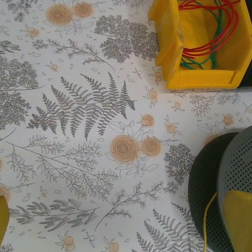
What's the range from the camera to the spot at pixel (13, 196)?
10.1 inches.
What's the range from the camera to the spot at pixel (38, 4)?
13.0 inches.
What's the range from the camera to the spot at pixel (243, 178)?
10.4 inches.
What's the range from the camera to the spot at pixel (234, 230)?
3.5 inches.
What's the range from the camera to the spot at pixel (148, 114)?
12.9 inches.
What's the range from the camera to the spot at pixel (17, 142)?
10.7 inches.
